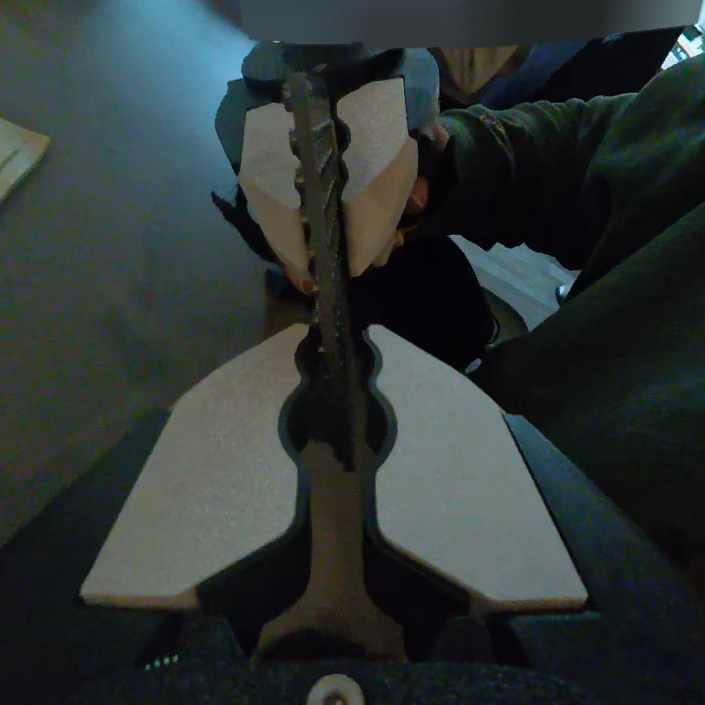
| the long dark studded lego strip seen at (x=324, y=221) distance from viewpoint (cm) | 11.8 |
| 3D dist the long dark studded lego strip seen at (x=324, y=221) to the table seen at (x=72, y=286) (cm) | 19.3 |
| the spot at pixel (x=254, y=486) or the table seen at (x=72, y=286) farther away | table seen at (x=72, y=286) |
